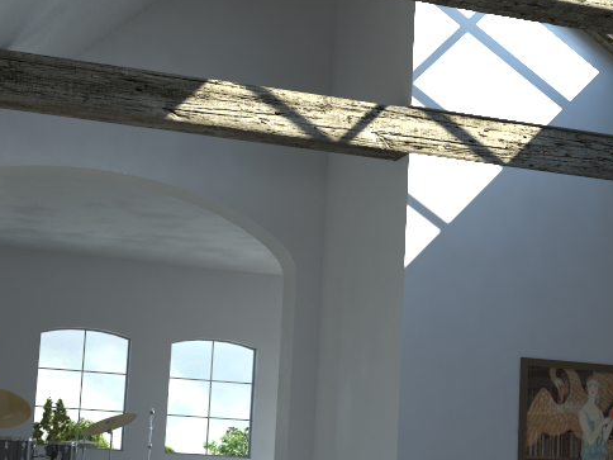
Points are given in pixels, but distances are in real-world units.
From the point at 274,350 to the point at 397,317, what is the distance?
650cm

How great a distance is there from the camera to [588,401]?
5.96 m

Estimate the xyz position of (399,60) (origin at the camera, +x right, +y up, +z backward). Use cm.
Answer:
(50, 90, -616)

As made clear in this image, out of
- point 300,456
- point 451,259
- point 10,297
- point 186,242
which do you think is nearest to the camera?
point 451,259

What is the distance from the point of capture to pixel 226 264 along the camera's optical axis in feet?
38.7

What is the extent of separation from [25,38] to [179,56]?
1.54 m

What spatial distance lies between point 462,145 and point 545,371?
1.26m

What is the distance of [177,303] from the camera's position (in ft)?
39.1

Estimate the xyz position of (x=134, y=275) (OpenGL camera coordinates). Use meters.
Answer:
(-1.82, -0.48, -11.81)

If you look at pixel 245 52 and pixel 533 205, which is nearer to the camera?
pixel 533 205

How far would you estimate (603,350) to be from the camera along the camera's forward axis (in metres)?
6.05

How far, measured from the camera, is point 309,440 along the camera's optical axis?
6.76 meters

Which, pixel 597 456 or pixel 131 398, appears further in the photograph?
pixel 131 398

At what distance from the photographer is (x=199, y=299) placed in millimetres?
11992

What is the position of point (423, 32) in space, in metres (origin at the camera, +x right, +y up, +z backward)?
(0.61, 1.03, -6.02)

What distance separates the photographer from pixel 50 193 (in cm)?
884

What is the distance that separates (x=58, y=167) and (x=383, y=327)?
2.17 metres

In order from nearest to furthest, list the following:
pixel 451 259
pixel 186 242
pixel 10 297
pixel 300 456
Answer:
pixel 451 259 → pixel 300 456 → pixel 186 242 → pixel 10 297

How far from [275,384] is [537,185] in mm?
6499

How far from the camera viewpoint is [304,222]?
6.99 metres

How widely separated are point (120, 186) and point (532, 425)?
3.95 m

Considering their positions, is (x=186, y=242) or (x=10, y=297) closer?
(x=186, y=242)

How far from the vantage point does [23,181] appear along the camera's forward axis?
8.50 metres
